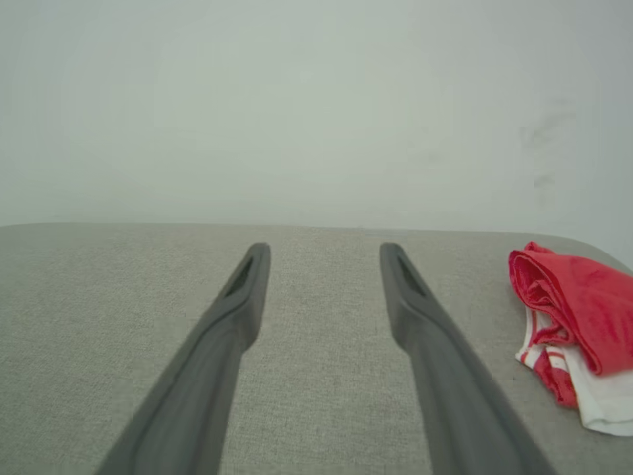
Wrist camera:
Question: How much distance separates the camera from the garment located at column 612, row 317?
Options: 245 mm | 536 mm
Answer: 245 mm

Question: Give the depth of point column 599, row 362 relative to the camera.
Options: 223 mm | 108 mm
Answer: 223 mm

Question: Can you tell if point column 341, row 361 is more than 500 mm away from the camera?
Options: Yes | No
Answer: No

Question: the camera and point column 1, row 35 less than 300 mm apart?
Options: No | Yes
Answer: No

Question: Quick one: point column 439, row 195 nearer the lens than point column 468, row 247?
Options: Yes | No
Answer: No

